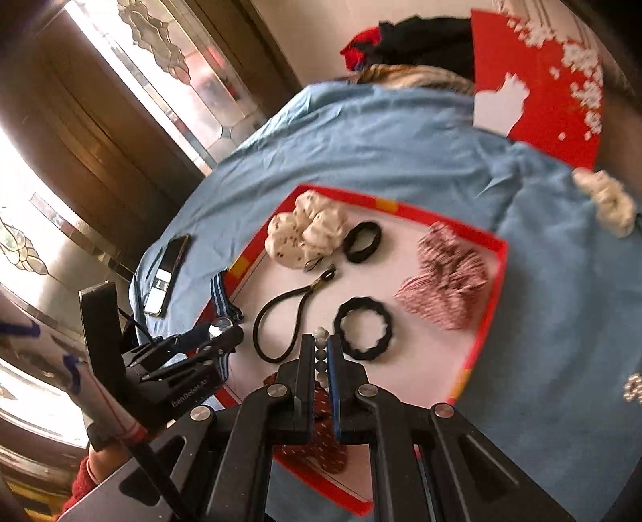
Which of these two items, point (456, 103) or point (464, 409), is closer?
point (464, 409)

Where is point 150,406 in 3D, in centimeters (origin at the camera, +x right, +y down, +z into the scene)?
(-10.7, 8.4, 11.5)

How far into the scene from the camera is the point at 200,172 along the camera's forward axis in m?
0.79

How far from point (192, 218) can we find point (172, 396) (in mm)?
403

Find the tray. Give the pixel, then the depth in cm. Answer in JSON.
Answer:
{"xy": [488, 321], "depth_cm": 15.4}

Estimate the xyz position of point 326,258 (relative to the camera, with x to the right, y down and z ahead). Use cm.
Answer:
(0.9, -1.9, 26.3)

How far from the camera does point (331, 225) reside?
25.5cm

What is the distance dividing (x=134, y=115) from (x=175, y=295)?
68.3cm

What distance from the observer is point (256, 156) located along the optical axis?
0.48 meters

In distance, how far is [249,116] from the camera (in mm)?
816

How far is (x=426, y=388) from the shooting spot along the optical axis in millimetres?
169

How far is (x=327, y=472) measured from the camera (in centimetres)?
15.7

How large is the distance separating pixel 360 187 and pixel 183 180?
743mm

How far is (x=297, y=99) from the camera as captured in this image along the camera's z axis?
0.52m

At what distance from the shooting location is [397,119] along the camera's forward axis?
36.5cm

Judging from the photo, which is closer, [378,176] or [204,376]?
[204,376]

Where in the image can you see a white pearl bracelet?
(321, 353)

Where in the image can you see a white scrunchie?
(608,201)

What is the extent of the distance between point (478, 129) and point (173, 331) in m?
0.59

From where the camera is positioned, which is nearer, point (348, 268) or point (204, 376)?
point (204, 376)
